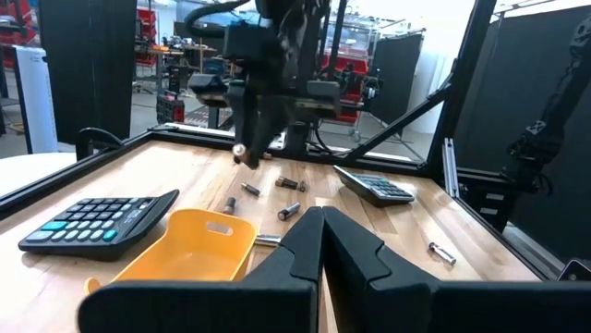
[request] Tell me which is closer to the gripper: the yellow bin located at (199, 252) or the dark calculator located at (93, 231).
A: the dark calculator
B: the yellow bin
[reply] B: the yellow bin
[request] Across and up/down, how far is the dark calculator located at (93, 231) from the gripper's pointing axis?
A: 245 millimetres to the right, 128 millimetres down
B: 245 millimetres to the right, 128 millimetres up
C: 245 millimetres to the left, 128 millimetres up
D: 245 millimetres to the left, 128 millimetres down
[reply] D: 245 millimetres to the left, 128 millimetres down
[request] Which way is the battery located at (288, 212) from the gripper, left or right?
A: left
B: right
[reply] A: left
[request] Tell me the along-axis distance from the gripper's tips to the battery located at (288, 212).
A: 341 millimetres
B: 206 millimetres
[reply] A: 341 millimetres
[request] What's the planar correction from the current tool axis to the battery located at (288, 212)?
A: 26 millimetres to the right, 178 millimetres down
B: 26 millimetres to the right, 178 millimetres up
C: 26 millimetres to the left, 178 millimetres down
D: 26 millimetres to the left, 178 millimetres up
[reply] C: 26 millimetres to the left, 178 millimetres down
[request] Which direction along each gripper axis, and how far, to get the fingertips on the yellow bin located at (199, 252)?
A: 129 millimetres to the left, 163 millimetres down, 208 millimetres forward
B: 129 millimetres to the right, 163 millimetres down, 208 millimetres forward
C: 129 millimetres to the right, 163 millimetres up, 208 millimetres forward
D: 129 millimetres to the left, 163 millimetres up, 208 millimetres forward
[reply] A: 129 millimetres to the left, 163 millimetres down, 208 millimetres forward
